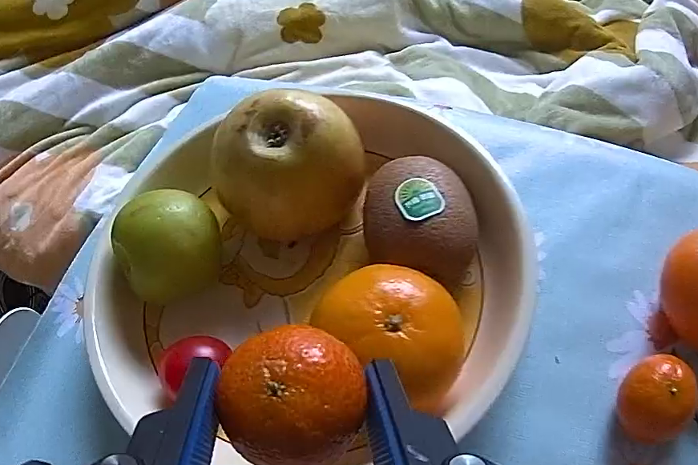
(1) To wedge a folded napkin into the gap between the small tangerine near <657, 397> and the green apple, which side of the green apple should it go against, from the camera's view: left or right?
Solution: right
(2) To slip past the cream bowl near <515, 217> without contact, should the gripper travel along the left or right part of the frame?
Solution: left
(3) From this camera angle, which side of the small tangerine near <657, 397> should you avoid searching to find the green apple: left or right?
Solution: right
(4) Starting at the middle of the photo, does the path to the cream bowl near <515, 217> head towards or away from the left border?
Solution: away from
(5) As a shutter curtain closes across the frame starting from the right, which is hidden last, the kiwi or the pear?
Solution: the pear
